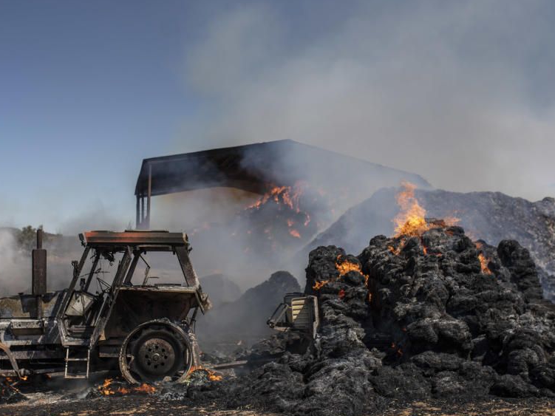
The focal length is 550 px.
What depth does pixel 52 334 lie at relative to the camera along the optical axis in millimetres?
9630

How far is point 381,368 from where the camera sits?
9.61 m

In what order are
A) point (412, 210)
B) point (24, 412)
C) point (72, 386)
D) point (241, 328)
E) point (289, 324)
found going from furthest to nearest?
point (412, 210)
point (241, 328)
point (289, 324)
point (72, 386)
point (24, 412)

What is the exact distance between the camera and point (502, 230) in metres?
27.5

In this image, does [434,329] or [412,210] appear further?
[412,210]

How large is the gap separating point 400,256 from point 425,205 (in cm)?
1508

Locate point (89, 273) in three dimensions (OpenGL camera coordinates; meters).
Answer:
(-3.39, -1.19, -9.90)

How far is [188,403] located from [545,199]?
90.1 feet

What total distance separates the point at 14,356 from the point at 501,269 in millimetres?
11607

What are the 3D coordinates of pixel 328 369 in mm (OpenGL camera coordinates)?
(885, -2811, -9763)

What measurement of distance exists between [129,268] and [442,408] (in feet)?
18.7

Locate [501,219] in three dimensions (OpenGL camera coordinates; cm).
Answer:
(1114, -59, -2806)

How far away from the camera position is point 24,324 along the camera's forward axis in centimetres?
963

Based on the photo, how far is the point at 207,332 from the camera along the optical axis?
18.6 m

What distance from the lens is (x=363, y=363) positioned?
9.89m

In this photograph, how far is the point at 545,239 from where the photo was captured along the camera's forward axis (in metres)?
27.5

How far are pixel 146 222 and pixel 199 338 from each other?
12695 millimetres

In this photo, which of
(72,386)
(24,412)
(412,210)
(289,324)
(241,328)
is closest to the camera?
(24,412)

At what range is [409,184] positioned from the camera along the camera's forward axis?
29.4m

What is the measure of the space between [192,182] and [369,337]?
20.0m

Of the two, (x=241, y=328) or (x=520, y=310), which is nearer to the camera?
(x=520, y=310)

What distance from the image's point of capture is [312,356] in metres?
11.3

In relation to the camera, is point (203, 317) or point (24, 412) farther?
point (203, 317)
